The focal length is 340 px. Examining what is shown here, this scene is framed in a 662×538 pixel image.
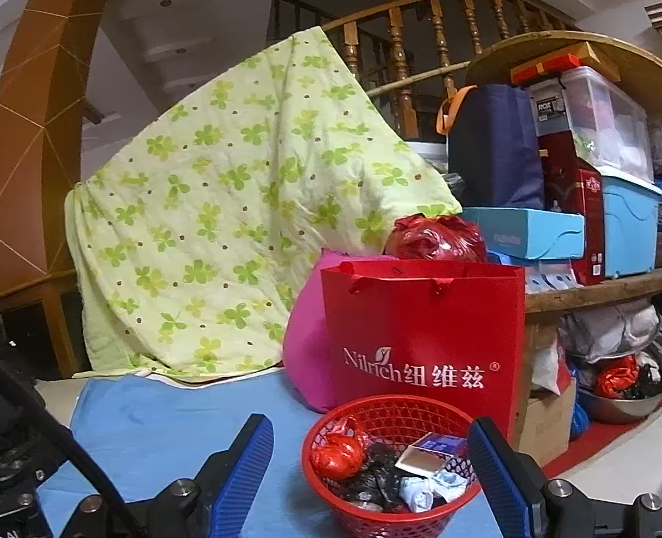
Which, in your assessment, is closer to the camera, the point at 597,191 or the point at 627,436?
the point at 597,191

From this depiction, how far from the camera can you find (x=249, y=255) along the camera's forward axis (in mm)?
1273

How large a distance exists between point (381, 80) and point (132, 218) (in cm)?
288.6

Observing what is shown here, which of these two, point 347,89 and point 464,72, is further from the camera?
point 464,72

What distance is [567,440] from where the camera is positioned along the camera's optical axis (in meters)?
0.876

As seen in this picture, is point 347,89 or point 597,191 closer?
point 597,191

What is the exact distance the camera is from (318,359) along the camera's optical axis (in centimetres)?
72.3

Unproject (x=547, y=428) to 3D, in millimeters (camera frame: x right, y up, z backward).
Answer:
(671, -477, -821)

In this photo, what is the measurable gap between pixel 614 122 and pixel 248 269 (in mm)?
1376

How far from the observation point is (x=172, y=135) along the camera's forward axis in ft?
4.023

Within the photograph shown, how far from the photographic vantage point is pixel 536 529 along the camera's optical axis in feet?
0.173

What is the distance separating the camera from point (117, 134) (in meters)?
3.551

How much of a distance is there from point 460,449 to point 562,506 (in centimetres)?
35.7

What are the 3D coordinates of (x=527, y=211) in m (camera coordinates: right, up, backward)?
(0.404, 0.137, -0.630)

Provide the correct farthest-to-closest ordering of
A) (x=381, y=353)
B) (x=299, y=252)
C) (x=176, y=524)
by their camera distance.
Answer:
(x=299, y=252)
(x=381, y=353)
(x=176, y=524)

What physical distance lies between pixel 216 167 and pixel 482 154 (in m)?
0.957

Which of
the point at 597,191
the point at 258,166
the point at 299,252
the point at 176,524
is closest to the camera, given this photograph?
the point at 176,524

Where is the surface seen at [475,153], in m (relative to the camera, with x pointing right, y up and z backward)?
(0.362, 0.312, -0.797)

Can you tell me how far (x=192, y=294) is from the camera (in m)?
1.209

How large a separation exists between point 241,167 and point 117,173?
542 mm

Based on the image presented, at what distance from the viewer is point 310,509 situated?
0.422 metres

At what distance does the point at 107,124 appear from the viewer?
11.389 feet

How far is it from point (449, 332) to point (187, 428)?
25.11 inches
